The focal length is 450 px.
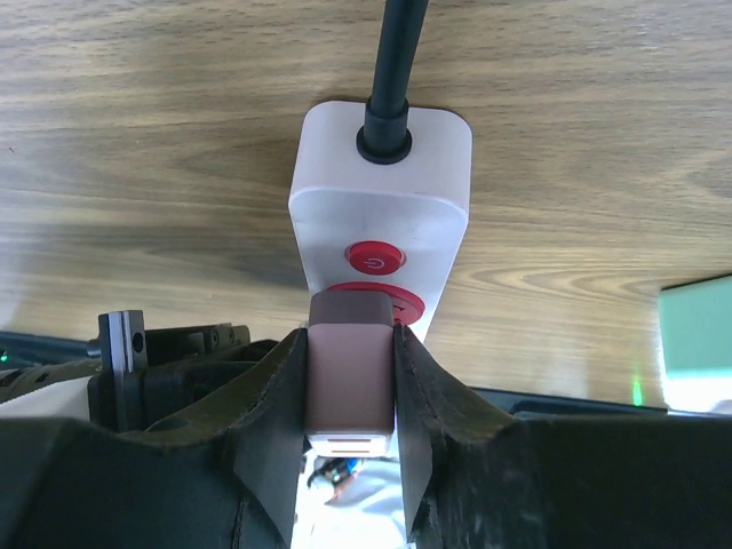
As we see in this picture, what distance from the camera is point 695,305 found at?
16.6 cm

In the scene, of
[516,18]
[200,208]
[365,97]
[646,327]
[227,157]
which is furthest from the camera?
[646,327]

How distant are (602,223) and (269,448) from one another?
0.411 ft

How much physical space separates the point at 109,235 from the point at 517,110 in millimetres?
188

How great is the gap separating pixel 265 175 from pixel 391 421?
0.089 m

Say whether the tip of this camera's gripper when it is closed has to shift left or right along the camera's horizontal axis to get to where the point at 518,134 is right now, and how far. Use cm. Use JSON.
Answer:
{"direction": "right", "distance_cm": 4.5}

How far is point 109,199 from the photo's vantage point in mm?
181

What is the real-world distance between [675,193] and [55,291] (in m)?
0.342

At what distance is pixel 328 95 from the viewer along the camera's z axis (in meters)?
0.118

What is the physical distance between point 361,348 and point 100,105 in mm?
106

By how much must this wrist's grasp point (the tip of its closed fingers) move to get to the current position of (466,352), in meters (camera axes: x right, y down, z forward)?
(0.067, 0.028, 0.138)

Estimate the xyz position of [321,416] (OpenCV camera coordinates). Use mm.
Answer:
(-13, 39, 125)

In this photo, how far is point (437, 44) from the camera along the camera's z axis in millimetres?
100

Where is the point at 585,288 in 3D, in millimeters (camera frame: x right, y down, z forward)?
(91, 5, 190)

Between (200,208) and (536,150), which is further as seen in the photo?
(200,208)

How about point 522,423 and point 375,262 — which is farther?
point 375,262

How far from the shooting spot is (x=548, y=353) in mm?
266

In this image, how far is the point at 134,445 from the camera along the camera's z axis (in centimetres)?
4.2

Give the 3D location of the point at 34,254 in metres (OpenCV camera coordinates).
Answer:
(-0.184, -0.013, 0.246)

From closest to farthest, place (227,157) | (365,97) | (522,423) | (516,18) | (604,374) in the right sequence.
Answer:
(522,423), (516,18), (365,97), (227,157), (604,374)

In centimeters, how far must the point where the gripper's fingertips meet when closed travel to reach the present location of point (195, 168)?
7.9

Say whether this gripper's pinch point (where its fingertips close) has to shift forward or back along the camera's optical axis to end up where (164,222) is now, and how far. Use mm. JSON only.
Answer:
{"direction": "forward", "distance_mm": 43}

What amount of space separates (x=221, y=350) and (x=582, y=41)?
15.7cm

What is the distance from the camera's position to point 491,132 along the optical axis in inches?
4.74

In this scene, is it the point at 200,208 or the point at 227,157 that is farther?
the point at 200,208

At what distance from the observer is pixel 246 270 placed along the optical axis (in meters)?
0.224

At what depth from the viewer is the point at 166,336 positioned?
175 mm
